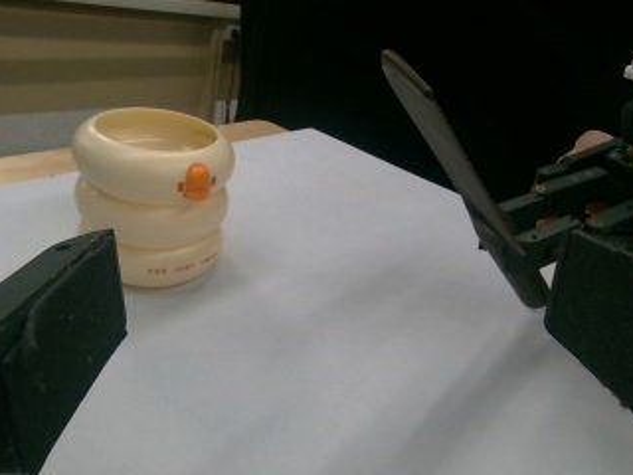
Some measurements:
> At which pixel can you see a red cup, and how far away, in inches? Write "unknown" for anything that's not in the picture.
unknown
> How distant is the surface at column 305, row 165 from the surface at column 281, row 432?
14.8 in
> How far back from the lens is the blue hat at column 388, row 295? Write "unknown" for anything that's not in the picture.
unknown
